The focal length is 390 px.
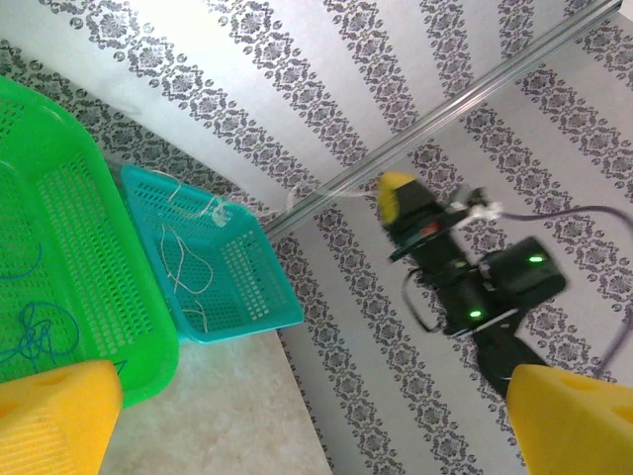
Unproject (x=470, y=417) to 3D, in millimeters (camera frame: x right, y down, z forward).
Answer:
(298, 327, 716)

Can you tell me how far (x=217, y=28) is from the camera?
533mm

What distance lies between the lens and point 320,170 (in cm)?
89.9

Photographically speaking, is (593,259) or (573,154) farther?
(573,154)

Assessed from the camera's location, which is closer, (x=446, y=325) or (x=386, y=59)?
(x=446, y=325)

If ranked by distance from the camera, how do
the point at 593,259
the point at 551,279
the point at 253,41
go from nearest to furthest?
1. the point at 551,279
2. the point at 253,41
3. the point at 593,259

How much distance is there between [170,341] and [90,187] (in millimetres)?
216

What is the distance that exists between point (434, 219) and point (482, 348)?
144 mm

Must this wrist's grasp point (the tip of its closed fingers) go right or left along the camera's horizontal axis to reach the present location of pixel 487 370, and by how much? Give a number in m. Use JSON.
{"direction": "right", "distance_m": 0.181}

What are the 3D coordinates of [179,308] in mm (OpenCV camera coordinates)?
(-149, 77, 444)

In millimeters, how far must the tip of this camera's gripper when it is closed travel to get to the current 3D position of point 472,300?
376

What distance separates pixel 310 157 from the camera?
847mm

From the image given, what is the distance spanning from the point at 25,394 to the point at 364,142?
85.8 centimetres

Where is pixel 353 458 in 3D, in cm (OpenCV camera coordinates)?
(8.9, 44.3, 78.6)

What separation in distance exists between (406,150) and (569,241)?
380mm

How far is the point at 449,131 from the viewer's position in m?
0.872

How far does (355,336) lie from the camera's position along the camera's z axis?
852 mm

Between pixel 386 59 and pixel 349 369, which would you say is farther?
pixel 349 369

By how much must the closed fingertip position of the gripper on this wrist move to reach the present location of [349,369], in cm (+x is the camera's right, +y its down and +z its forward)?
(8.5, 24.4, 74.5)

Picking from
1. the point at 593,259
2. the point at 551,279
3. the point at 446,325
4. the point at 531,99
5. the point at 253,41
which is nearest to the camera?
the point at 551,279

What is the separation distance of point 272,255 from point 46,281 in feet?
1.357

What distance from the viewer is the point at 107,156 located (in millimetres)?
630

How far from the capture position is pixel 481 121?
846 millimetres

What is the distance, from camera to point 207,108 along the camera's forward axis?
0.636 m

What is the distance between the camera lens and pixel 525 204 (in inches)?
30.10

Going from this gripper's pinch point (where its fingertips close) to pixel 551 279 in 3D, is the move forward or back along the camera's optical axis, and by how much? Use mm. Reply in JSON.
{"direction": "forward", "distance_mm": 304}

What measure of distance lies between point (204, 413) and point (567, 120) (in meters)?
0.846
